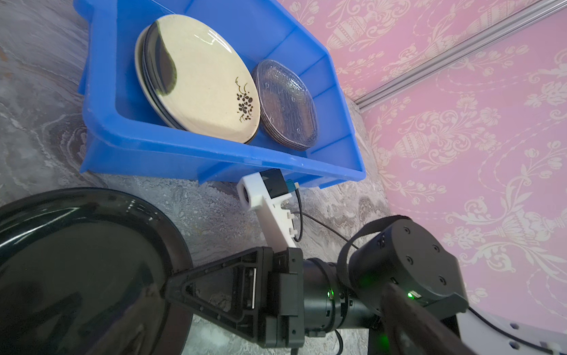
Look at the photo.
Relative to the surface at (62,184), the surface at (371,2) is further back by 34.9 centimetres.
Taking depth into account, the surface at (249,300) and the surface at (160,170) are 12.7 centimetres apart.
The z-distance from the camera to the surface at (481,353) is 20.7 centimetres.
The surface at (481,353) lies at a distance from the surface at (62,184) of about 35.7 centimetres.
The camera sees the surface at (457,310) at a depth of 18.1 centimetres.
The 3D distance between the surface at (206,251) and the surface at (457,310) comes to 21.5 centimetres.
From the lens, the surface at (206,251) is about 23.7 centimetres away.
